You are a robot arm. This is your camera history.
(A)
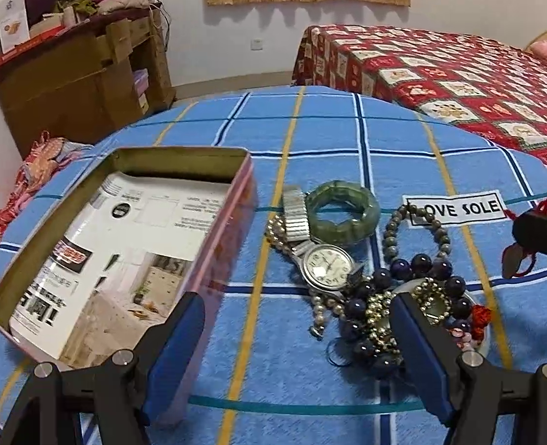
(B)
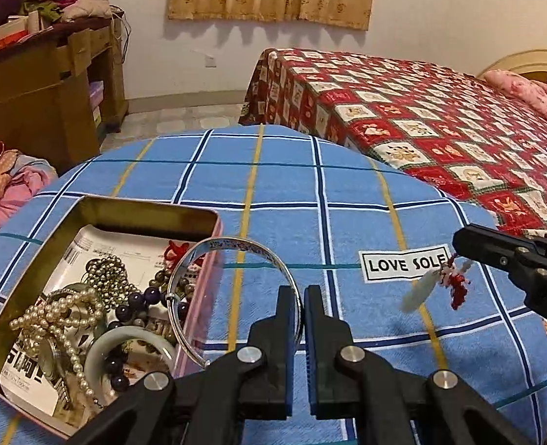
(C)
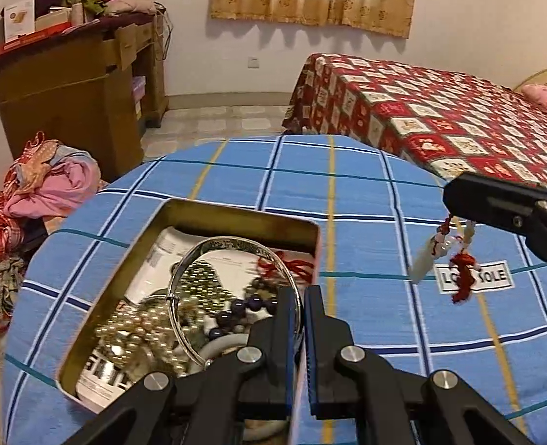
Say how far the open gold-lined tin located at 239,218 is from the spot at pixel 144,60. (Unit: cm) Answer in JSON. {"estimate_cm": 171.5}
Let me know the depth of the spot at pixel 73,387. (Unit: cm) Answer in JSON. {"estimate_cm": 14.8}
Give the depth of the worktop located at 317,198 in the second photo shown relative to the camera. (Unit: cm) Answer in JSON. {"estimate_cm": 32.3}
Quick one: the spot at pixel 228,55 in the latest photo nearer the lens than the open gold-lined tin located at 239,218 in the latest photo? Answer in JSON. {"estimate": false}
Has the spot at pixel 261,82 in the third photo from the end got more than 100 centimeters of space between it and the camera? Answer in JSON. {"estimate": true}
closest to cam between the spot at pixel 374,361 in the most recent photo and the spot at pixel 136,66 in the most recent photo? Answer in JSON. {"estimate": "spot at pixel 374,361 in the most recent photo"}
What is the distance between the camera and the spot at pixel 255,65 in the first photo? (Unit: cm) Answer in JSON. {"estimate_cm": 201.3}
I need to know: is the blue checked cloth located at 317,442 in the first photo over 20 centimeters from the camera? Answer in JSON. {"estimate": false}
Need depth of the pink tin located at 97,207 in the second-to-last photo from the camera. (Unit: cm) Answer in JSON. {"estimate_cm": 25.3}
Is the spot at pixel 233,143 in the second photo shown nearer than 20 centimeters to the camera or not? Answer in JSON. {"estimate": false}
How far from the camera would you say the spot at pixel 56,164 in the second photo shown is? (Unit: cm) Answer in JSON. {"estimate_cm": 98.1}
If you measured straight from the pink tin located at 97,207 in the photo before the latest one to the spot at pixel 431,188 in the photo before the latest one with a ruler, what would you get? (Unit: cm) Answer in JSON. {"estimate_cm": 38.1}
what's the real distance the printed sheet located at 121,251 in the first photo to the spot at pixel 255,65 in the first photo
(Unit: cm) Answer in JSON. {"estimate_cm": 215.4}
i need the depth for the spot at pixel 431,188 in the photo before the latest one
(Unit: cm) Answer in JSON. {"estimate_cm": 34.3}
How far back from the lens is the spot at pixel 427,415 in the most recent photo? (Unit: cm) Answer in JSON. {"estimate_cm": 5.6}
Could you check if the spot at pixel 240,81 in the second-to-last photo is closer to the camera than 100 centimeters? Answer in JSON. {"estimate": false}
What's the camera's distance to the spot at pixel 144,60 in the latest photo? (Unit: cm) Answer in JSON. {"estimate_cm": 148.6}
